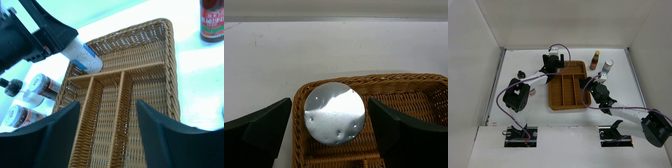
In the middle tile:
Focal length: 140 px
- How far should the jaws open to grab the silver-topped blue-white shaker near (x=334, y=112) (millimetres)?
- 56 mm
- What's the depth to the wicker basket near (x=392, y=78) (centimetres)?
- 24.8 cm
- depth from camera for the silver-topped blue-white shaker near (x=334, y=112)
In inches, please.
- 4.9 in
